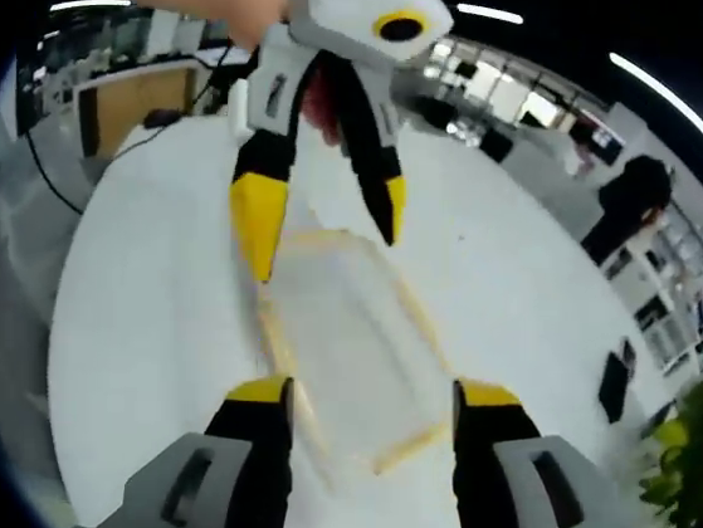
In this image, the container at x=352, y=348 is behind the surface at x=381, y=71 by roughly 9.2 centimeters.
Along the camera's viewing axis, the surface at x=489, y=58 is 363.6 centimeters out.
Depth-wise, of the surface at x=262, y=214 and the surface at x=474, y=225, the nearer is the surface at x=262, y=214.
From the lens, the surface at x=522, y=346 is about 28.7 centimeters away.
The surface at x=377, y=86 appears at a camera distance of 14.7 centimeters.
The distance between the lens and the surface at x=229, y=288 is 24.2 centimeters.
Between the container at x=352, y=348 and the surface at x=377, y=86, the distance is 21.4 centimeters.
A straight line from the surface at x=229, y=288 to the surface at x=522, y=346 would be 35.5 centimeters long.
